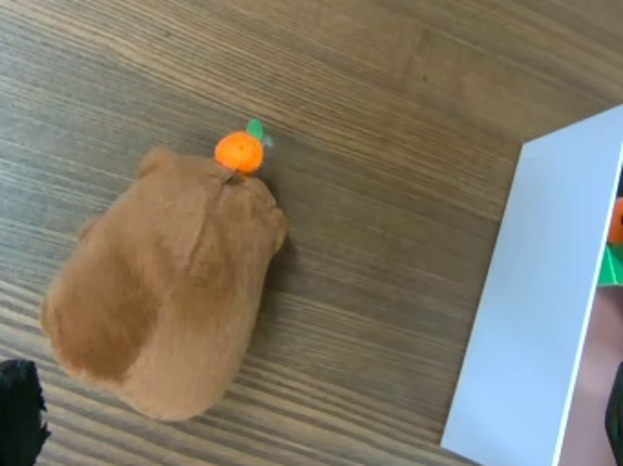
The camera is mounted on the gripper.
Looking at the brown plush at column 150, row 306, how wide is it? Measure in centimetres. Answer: It measures about 7.6 cm.
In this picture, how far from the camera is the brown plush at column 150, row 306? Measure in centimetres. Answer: I'd estimate 21.8 cm.
